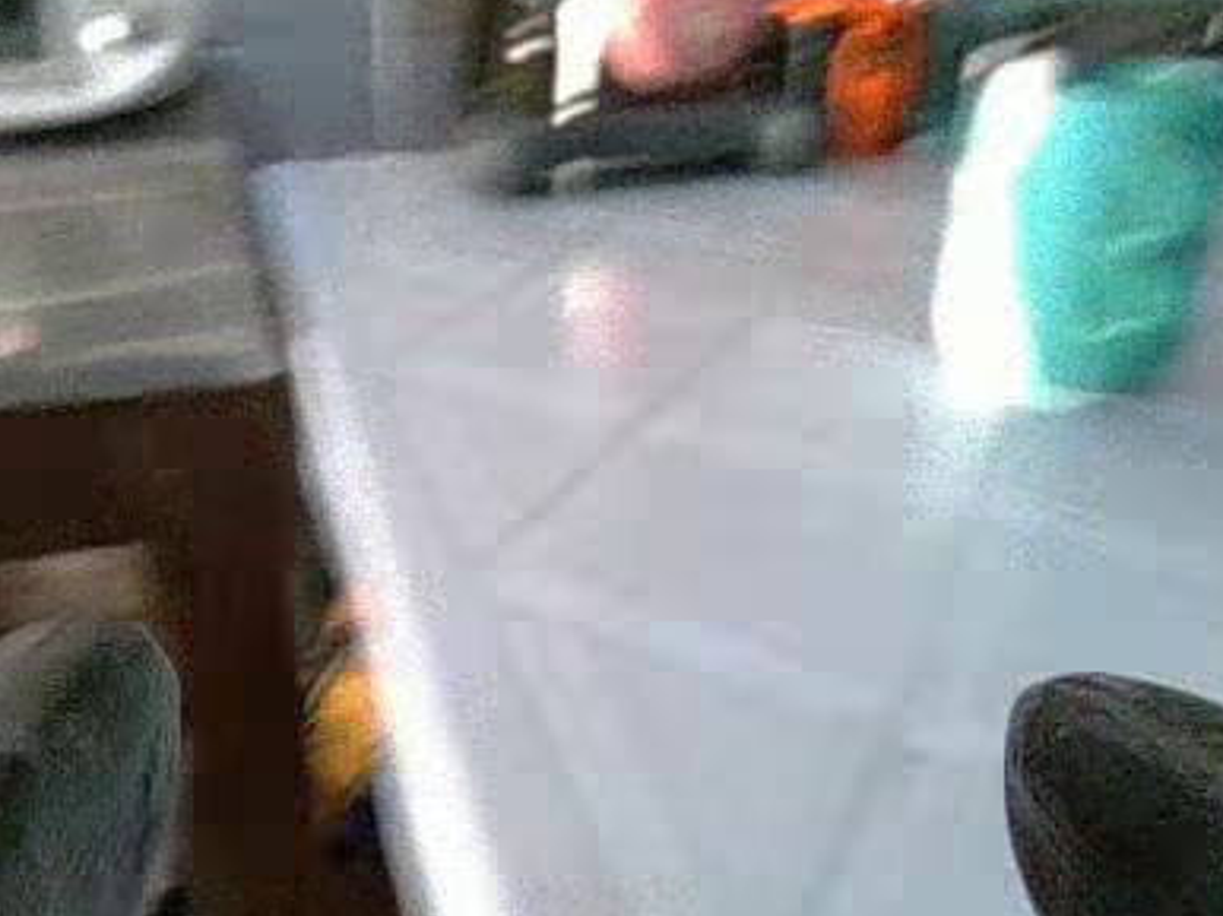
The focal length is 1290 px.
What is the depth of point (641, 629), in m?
0.295
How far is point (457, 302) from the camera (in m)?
0.519
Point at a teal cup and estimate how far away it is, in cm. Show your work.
Location: (1126, 175)
Edge pixels: (1017, 194), (1207, 241)
Apparent size = sqrt((1207 - 1017)^2 + (241 - 194)^2) = 196 px
Physical size ≈ 5.4 cm
Distance from the camera = focal length * physical size / apparent size = 1290 * 5.4 / 196 = 35.5 cm
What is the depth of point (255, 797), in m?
0.626
